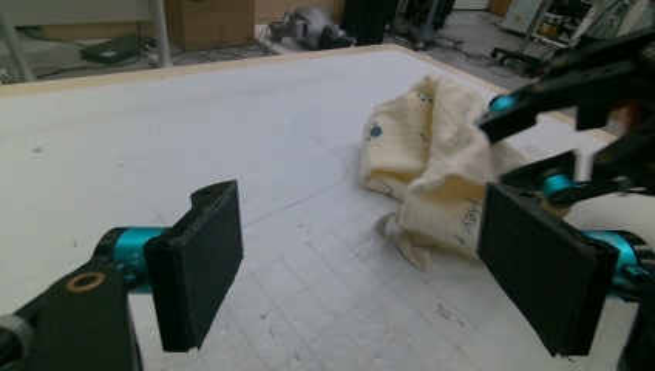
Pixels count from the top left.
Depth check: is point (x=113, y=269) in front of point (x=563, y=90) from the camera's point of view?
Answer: Yes
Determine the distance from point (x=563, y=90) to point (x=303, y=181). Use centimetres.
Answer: 17.5cm
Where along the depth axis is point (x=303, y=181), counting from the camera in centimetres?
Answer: 24.8cm
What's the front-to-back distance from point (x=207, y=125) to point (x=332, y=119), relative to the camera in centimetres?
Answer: 4.5cm
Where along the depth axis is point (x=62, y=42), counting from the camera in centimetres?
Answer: 196.5cm
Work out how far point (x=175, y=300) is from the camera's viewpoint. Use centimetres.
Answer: 6.7cm
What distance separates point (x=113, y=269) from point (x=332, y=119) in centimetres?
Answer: 28.3cm
